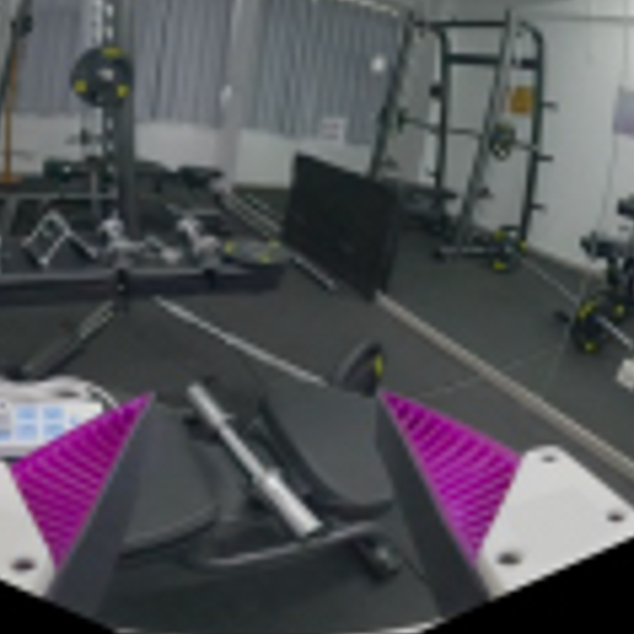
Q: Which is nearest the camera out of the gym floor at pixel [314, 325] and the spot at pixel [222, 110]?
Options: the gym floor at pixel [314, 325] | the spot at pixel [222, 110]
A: the gym floor at pixel [314, 325]
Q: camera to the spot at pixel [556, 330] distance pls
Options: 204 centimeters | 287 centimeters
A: 287 centimeters
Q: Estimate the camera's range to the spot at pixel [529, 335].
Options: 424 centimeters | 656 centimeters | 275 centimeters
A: 275 centimeters
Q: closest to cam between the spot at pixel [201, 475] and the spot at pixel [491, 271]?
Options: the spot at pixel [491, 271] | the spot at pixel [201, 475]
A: the spot at pixel [201, 475]
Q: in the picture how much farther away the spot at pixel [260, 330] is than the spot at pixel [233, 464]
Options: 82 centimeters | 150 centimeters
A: 150 centimeters
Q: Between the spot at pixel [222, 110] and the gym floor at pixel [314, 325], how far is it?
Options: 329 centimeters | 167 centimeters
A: 329 centimeters
